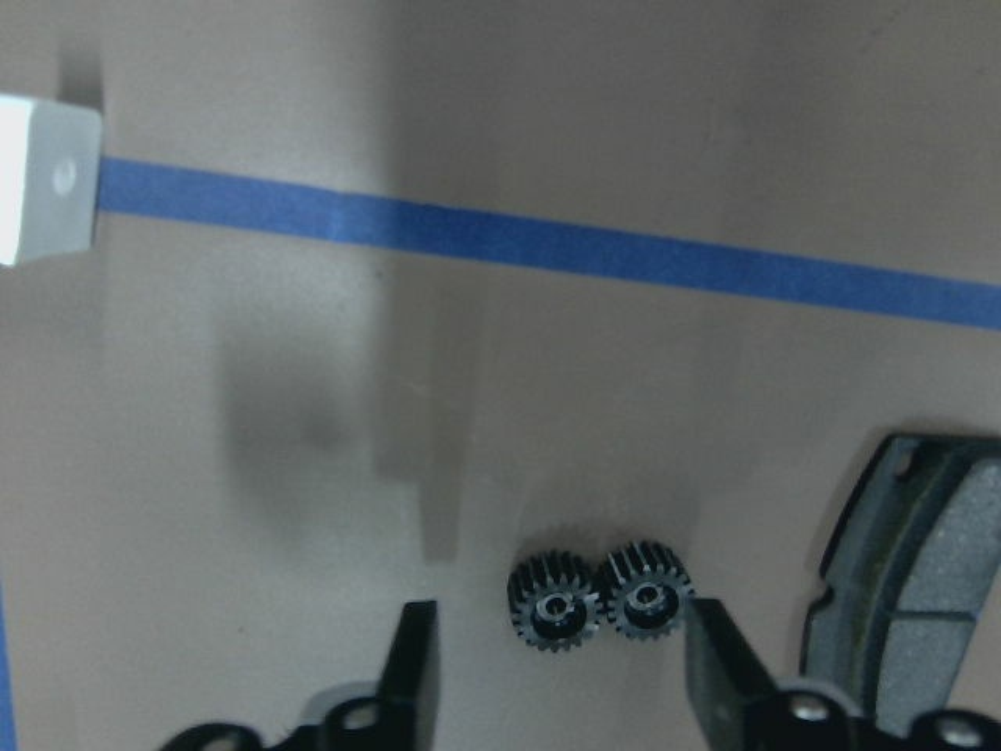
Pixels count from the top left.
width of the bearing gear seen at x=551, y=587 (inches): 0.8
